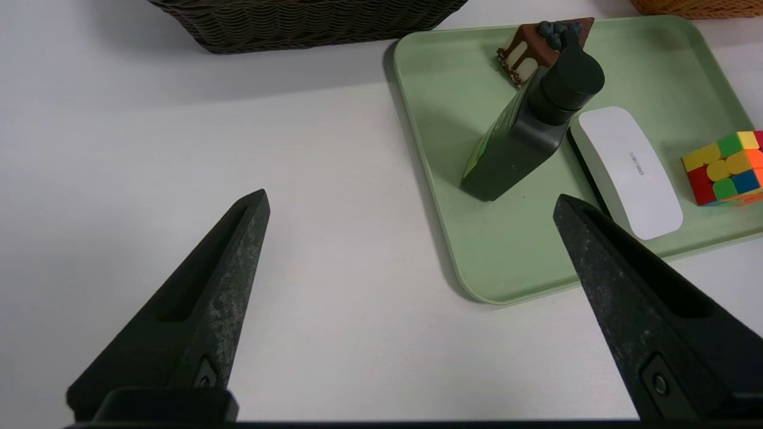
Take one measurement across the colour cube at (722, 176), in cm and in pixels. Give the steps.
Actual size ≈ 6.4 cm
Endpoints: (722, 138), (722, 205)
Size in the image = 205 - 138 = 67 px
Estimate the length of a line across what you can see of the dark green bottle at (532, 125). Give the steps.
Actual size ≈ 13.8 cm
Endpoints: (477, 197), (588, 55)
Size in the image = √((588 - 477)² + (197 - 55)²) = 180 px
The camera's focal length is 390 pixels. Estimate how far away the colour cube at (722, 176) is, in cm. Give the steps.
Depth = focal length × actual size / size in the image = 390 × 6.4 / 67 = 37.3 cm
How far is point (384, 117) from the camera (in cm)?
35.4
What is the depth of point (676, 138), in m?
0.404
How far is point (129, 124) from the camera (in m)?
0.311
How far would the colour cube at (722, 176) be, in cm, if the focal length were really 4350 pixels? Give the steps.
Depth = focal length × actual size / size in the image = 4350 × 6.4 / 67 = 415.5 cm
